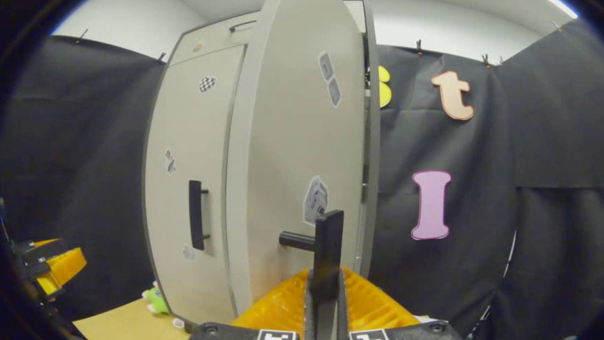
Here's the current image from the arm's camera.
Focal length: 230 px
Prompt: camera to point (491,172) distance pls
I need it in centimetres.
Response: 67.5 centimetres

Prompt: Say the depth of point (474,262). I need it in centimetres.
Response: 66.1 centimetres

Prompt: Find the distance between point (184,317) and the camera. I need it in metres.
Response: 0.450 metres

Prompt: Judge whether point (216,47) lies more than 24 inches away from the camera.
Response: nope

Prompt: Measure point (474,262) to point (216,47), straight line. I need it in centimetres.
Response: 125.4 centimetres

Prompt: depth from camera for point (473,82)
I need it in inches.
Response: 28.1 inches

